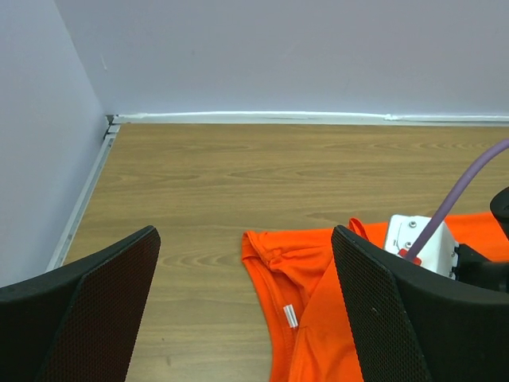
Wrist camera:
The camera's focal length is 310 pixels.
Cutting the print down the middle and keeping only the left piece, would you still have most of the white strip at (57, 259)?
yes
From the camera's view, which side of the gripper is the white strip at (57, 259) on, right or left?
left
